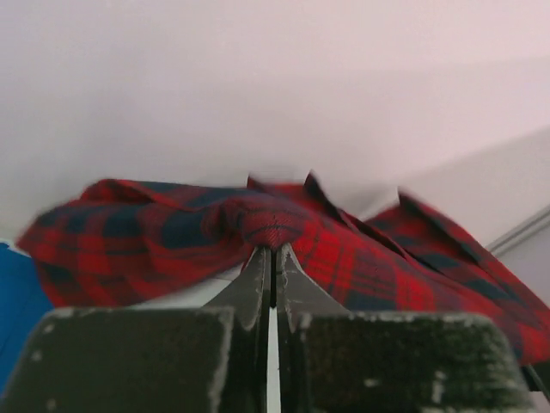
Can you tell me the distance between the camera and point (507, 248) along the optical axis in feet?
2.774

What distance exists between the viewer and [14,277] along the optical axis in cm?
49.7

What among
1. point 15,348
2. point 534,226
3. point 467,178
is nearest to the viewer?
point 15,348

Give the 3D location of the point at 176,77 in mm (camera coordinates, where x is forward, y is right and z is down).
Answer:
(444, -127, -171)

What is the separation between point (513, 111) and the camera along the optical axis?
0.555 meters

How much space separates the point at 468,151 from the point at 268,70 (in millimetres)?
397

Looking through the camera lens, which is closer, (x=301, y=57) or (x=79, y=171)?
(x=301, y=57)

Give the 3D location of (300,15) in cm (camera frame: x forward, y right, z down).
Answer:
(41.2, 3.3, -23.5)

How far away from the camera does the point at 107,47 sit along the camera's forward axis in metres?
0.410

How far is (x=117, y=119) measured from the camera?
47.7 cm

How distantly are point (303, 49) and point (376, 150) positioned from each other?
219 millimetres

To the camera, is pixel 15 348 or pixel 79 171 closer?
pixel 15 348

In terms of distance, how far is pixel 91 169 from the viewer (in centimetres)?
53.3

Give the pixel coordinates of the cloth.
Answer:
[258,224]

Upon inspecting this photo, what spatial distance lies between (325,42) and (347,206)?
323mm

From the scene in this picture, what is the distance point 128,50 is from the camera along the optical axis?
0.414 m

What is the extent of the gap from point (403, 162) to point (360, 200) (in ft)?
0.359

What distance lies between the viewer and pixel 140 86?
0.448 meters
